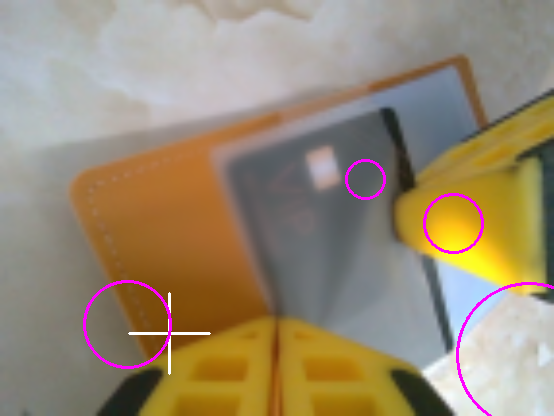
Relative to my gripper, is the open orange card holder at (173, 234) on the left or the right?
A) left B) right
A)
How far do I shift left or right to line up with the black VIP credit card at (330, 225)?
right by 1.6 centimetres
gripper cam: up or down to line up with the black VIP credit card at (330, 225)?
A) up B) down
A)
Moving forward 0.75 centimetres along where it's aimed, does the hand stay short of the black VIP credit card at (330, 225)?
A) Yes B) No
A)
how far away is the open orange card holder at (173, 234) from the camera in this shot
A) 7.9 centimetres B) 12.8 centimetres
A)
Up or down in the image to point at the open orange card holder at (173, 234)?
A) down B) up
B)
